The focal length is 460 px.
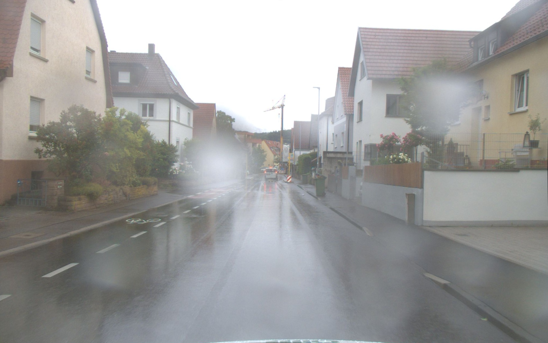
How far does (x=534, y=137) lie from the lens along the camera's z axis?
1511cm

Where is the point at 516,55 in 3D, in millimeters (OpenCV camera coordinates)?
(8484, -3838, 16452)

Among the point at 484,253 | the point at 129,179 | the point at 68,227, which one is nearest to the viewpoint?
the point at 484,253

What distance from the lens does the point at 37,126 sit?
17197mm

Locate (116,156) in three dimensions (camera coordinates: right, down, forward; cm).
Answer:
(-612, -45, 1738)

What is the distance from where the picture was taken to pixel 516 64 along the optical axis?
1646 centimetres

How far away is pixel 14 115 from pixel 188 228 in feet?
102

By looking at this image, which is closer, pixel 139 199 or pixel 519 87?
pixel 519 87

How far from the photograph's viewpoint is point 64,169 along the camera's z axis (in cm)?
1554

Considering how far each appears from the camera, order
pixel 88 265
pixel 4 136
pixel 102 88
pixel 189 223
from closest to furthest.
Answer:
pixel 4 136 < pixel 88 265 < pixel 102 88 < pixel 189 223

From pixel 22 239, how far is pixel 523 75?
16.5 m

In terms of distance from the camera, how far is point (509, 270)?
6.83m

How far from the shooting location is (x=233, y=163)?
71.5m

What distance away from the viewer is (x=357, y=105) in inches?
1324

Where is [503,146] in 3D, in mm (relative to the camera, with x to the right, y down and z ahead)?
(8441, -798, 17322)

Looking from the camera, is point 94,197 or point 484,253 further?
point 94,197

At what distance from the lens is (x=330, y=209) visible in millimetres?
18812

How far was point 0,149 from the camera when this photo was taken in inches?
585

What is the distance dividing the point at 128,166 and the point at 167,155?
16.6 meters

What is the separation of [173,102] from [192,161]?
5914mm

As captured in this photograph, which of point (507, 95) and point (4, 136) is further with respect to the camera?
point (507, 95)

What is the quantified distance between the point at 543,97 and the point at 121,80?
33.2 meters

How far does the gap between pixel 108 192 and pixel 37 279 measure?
3922 millimetres
